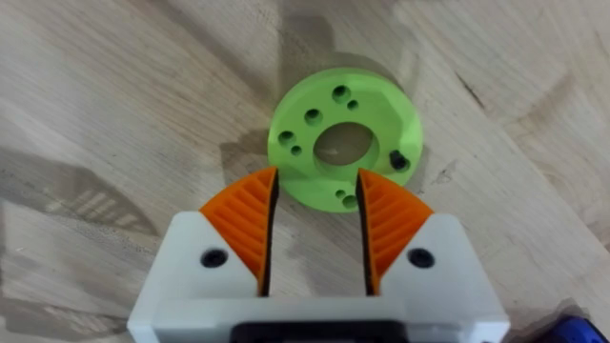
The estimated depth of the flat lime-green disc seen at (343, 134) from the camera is 21.1 cm.
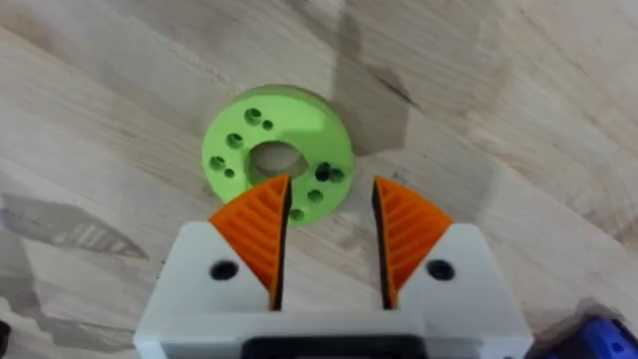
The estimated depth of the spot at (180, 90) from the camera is 21.0 cm.
